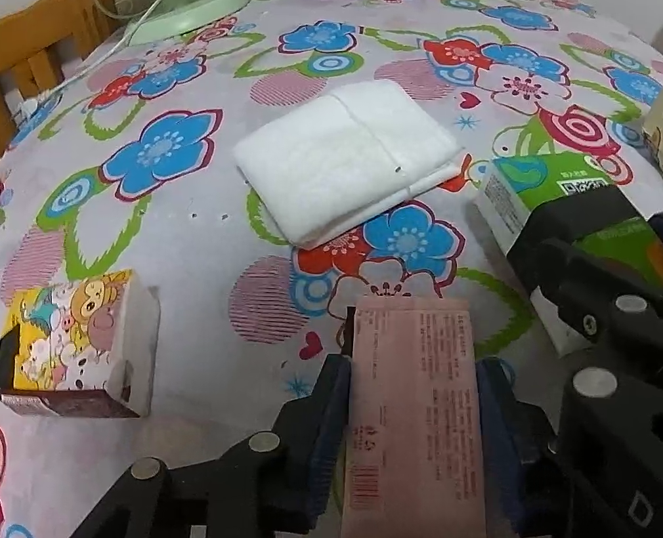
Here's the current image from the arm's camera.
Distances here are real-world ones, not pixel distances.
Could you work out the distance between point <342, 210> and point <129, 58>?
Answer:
That's roughly 37.1 cm.
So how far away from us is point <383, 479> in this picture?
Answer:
Maybe 9.8 cm.
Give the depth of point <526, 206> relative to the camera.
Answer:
Looks like 11.9 cm.
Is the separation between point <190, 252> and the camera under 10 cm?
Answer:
no
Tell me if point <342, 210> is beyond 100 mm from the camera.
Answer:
yes
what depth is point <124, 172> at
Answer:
21.9 cm or so.
